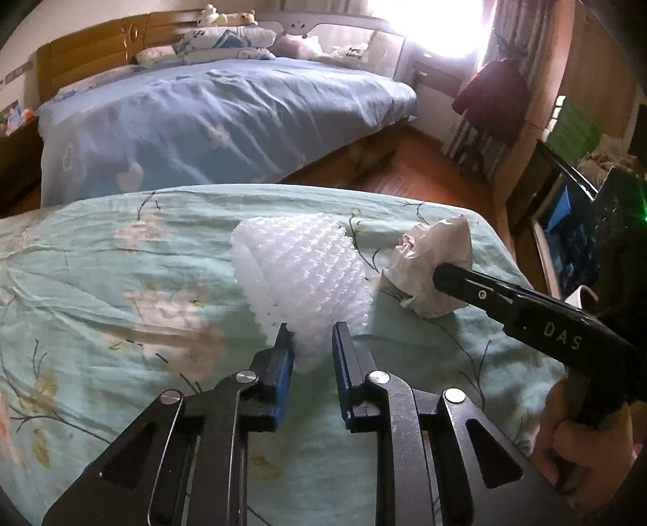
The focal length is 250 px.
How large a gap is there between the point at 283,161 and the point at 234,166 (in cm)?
15.0

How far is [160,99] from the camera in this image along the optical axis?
0.25m

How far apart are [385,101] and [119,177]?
1027 mm

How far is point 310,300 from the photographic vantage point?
0.350ft

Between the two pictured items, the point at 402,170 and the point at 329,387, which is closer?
the point at 329,387

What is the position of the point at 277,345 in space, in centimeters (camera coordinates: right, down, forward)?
(-1.8, 3.3, 9.7)

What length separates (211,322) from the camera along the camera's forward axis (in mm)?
136

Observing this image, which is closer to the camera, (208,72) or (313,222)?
(313,222)

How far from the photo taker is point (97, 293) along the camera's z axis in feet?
0.40

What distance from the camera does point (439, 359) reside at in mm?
147

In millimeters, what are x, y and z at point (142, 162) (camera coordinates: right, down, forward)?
(-227, -129, 240)

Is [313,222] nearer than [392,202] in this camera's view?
Yes

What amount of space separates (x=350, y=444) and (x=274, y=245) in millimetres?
109

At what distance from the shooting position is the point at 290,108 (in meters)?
0.44

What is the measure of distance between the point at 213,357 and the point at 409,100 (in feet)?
5.13

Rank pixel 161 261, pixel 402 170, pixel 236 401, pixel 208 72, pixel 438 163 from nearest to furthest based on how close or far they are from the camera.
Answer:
pixel 236 401 < pixel 161 261 < pixel 208 72 < pixel 402 170 < pixel 438 163

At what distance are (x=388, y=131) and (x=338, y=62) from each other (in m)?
0.85

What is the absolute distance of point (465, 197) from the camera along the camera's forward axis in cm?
149.3

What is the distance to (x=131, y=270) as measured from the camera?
142 millimetres

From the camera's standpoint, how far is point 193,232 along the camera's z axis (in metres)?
0.18

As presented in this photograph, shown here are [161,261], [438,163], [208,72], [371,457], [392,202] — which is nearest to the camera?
[371,457]

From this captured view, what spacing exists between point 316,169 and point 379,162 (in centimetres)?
94.1

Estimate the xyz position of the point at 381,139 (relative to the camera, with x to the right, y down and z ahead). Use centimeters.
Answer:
(28.7, -60.5, 111.0)
